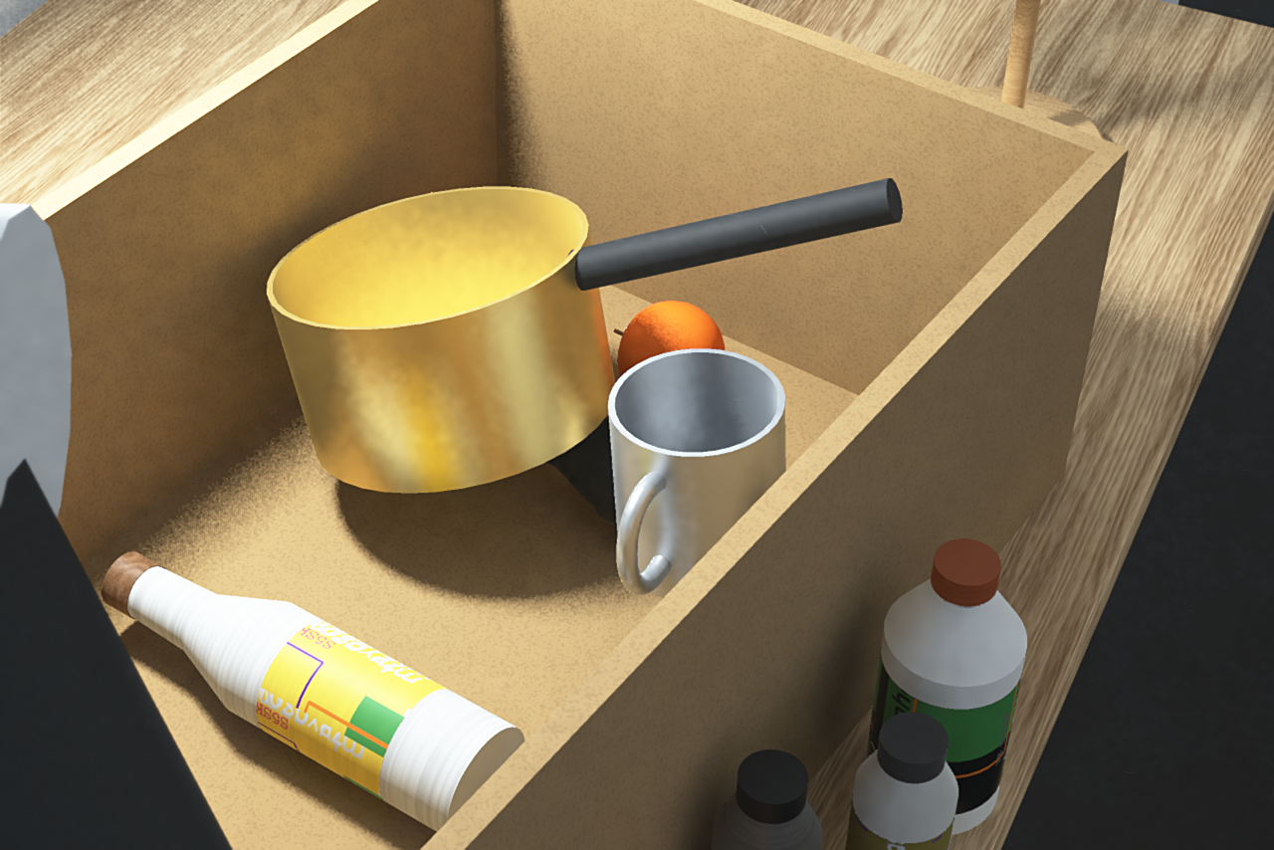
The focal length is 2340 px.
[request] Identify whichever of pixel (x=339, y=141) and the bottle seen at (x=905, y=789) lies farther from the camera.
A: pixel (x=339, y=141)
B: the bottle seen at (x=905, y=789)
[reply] A: pixel (x=339, y=141)
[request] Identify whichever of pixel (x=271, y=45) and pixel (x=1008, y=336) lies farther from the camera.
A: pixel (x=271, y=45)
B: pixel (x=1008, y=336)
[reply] A: pixel (x=271, y=45)
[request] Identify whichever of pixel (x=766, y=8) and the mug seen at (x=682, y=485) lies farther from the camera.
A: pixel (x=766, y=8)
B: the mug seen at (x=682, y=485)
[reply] A: pixel (x=766, y=8)
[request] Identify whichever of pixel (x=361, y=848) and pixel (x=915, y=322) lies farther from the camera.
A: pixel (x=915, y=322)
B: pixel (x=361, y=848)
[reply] A: pixel (x=915, y=322)
